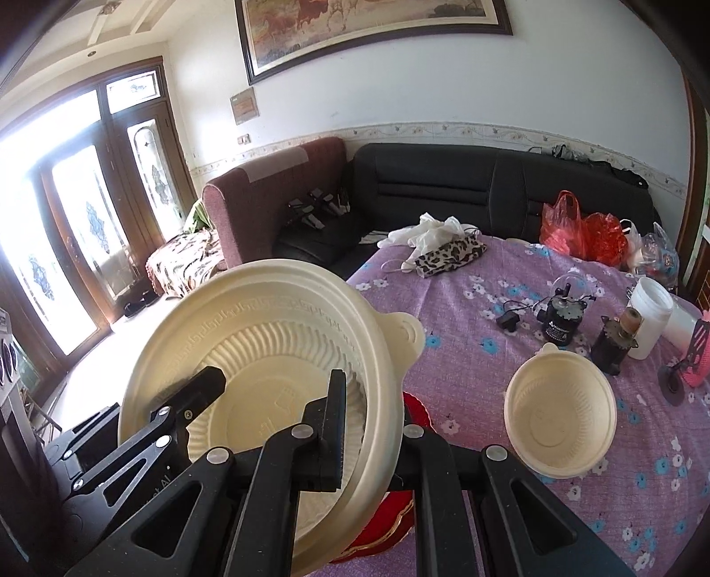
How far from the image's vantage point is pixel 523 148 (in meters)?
1.105

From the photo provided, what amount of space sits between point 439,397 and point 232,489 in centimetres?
28.7

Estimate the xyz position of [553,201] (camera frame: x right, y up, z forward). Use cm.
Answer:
(97.3, 50.3, 97.0)

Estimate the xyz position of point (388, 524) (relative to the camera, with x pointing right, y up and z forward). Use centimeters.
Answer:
(2.7, -15.7, 14.8)

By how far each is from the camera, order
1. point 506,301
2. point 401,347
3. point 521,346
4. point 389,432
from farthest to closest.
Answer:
point 506,301
point 521,346
point 401,347
point 389,432

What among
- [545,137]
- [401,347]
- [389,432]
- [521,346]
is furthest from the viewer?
[545,137]

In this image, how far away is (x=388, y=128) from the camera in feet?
4.749

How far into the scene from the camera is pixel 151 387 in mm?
124

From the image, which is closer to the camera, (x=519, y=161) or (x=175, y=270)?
(x=519, y=161)

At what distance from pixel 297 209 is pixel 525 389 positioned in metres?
1.267

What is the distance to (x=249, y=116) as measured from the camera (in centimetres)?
181.6

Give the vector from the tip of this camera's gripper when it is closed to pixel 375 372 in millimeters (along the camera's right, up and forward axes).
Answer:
(7, 15, -44)

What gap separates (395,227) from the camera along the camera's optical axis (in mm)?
1460

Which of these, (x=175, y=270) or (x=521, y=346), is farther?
(x=175, y=270)

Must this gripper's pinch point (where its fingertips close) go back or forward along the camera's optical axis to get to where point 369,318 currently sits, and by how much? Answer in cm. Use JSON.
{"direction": "back", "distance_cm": 2.8}

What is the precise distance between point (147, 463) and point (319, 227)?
1.335 meters

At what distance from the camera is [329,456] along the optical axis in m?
0.069

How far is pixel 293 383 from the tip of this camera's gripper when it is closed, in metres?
0.037

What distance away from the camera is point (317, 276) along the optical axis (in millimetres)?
122

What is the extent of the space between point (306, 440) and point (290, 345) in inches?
3.14

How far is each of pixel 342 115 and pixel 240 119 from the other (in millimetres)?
1070

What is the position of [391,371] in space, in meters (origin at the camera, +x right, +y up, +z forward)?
(0.013, -0.021, 0.086)

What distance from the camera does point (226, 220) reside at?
111.3 cm

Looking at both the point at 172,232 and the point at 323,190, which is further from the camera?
the point at 172,232

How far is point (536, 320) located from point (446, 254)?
0.712ft

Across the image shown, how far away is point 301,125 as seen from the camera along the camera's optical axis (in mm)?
1699

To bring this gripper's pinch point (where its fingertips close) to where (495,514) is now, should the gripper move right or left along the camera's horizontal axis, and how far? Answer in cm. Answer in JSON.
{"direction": "right", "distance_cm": 3.4}
